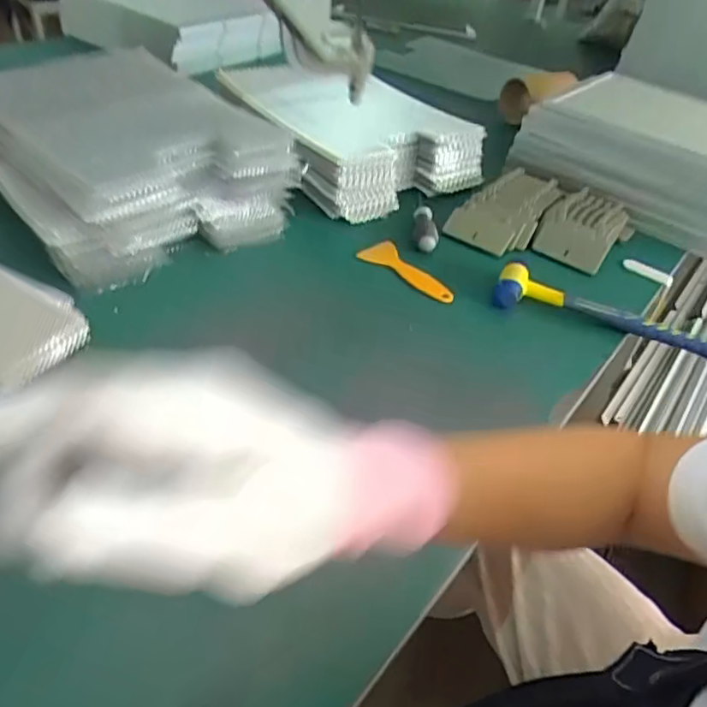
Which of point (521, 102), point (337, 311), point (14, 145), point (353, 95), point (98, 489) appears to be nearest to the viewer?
point (98, 489)

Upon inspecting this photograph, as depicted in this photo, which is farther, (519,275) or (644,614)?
(519,275)

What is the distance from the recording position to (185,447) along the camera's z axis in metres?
0.164

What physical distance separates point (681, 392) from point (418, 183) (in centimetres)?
44.8

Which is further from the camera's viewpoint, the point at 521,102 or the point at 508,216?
the point at 521,102

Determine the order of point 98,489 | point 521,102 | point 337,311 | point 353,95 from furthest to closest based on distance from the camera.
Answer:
point 521,102, point 337,311, point 353,95, point 98,489

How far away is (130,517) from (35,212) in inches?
20.06

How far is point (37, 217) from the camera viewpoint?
573 mm

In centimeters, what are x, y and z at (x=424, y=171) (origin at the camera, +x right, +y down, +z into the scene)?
(9.8, -25.1, 82.6)

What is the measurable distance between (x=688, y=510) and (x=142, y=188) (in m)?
0.510

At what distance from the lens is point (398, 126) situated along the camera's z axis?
89.6 cm

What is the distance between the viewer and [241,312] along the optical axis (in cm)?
75.8

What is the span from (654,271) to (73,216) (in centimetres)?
68.2

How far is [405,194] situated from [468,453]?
63.7cm

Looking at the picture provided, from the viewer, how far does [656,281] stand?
2.498ft

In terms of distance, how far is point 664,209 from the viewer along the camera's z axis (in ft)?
2.682

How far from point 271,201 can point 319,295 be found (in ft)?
0.424

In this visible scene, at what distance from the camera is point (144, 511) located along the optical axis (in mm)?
166

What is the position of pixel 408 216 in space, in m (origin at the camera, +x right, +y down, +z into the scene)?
(0.073, -0.181, 0.794)

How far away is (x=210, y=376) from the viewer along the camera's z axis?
0.608 feet

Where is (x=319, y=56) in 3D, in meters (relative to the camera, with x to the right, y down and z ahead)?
(-0.021, -0.185, 0.372)

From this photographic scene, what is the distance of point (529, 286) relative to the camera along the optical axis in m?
0.667
